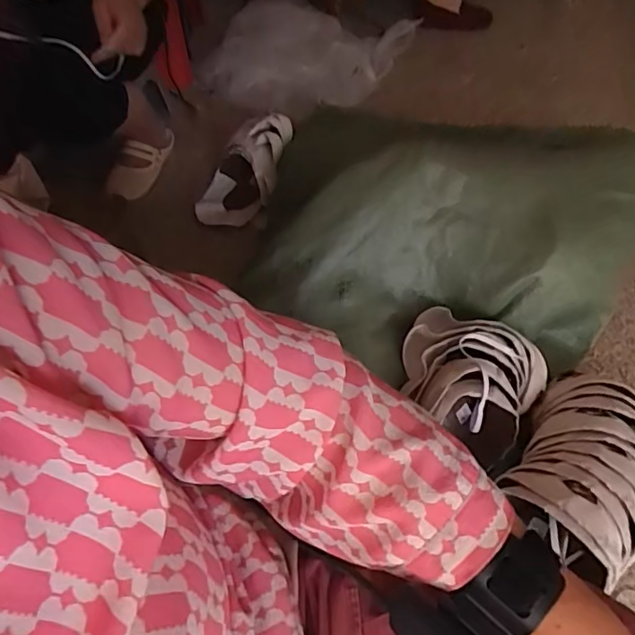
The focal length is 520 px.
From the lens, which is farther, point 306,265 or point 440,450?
point 306,265

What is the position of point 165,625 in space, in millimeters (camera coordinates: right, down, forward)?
(-71, 143, 242)

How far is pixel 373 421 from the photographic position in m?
0.294

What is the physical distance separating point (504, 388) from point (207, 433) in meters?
0.584

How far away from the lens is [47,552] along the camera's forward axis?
207 mm

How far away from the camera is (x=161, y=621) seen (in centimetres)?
24.2

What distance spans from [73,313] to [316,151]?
0.837 m

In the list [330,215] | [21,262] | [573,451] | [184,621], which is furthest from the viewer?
[330,215]

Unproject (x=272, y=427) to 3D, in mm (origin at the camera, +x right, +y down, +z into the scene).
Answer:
(-24, 59, 281)

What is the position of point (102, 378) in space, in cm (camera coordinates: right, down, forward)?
(-9.0, 2.6, 21.7)

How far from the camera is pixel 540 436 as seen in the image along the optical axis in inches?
30.20

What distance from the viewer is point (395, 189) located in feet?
2.702

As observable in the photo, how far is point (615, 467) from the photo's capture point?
2.244 ft

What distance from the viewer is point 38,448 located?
0.650ft

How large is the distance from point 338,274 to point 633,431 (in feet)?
1.569

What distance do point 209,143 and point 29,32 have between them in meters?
0.662

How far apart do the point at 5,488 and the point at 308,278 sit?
0.662 metres

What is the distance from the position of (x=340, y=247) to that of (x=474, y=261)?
0.726 ft

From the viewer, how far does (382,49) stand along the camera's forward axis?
52.25 inches

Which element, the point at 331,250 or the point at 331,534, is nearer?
the point at 331,534

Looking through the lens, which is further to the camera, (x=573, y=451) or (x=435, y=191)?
(x=435, y=191)

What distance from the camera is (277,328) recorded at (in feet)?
0.947

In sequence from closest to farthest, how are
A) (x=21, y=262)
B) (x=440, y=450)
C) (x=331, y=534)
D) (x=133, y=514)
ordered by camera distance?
(x=21, y=262) < (x=133, y=514) < (x=440, y=450) < (x=331, y=534)
